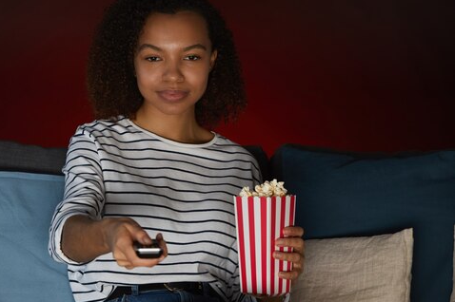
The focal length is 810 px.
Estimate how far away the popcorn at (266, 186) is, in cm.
166.2
